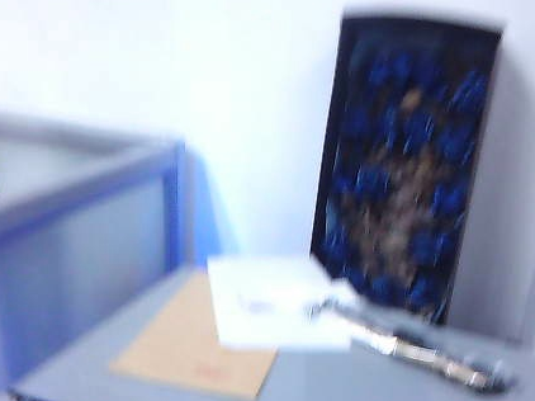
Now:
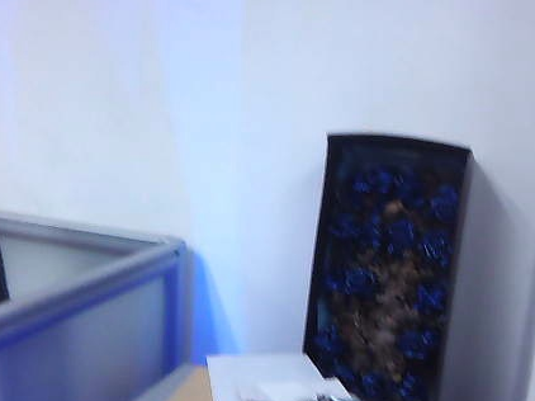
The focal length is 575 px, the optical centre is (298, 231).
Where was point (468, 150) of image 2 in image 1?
[499, 32]
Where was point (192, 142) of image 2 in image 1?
[187, 26]
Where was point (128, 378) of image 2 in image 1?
[129, 280]
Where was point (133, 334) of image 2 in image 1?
[132, 235]
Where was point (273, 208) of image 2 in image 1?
[278, 101]
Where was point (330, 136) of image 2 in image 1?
[345, 19]
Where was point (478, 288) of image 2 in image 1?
[498, 188]
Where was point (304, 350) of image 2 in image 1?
[311, 253]
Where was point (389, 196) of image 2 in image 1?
[408, 86]
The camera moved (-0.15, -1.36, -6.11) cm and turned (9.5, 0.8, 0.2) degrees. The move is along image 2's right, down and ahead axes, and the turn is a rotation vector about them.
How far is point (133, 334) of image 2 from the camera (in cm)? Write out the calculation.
In image 1: (132, 235)
Lens distortion: small
With the camera's turn undone = (132, 235) rotated by (-9.5, -0.8, -0.2) degrees = (121, 332)
Shift in x = 121 - 133 = -12 px
Pixels from centre = 121 - 298 = -177 px
Depth = (focal length · move right - pixels from centre · move ahead) / shift = (575 · (-0.15) - (-177) · (-6.11)) / (-12) = (-86.25 - 1081.47) / (-12) = -1167.72 / (-12) = 97.3 cm
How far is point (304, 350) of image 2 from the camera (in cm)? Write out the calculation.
In image 1: (311, 253)
Lens distortion: small
With the camera's turn undone = (311, 253) rotated by (-9.5, -0.8, -0.2) degrees = (303, 350)
Shift in x = 303 - 304 = -1 px, too small to triangulate
Estimated depth ≈ 89.5 cm
